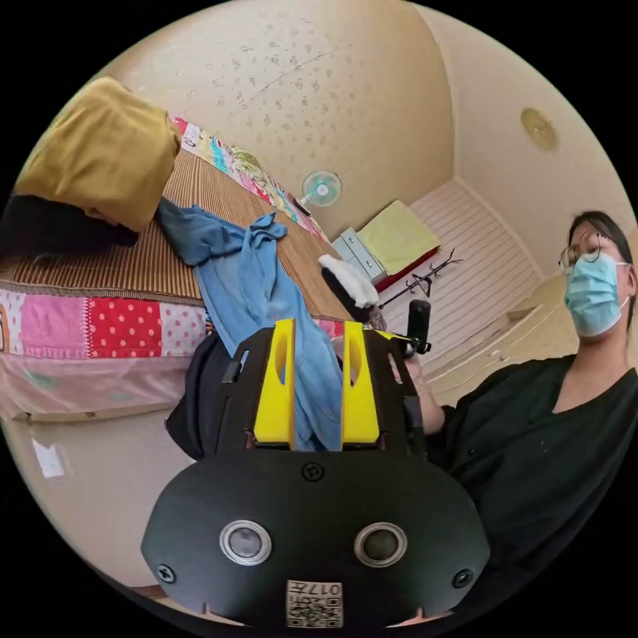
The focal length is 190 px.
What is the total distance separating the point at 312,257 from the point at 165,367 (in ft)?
2.852

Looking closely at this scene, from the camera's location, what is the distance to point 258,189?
93.4 cm

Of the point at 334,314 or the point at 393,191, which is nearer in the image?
the point at 334,314

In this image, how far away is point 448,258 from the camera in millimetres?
2344

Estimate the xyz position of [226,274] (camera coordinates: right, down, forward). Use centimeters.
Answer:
(-20.3, -10.6, 34.8)

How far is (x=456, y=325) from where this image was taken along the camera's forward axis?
237.2 cm

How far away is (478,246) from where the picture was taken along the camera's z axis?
2135 millimetres

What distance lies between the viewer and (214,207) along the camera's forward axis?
0.441m

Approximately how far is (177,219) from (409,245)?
2670 millimetres

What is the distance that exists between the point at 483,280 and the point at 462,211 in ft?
3.930

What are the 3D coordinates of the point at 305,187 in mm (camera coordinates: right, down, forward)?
(-174, -1280, 1446)

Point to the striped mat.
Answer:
(146, 259)

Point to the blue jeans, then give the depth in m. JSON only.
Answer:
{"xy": [256, 286], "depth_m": 0.389}

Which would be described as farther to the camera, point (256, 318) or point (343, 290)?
point (343, 290)

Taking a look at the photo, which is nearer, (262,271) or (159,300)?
(159,300)

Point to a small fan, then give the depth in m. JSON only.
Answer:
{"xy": [321, 188], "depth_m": 1.452}

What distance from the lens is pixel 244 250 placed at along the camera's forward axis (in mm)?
409

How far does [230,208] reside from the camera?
1.719 feet

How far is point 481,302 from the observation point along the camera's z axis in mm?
2172

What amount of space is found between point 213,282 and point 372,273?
2331 millimetres
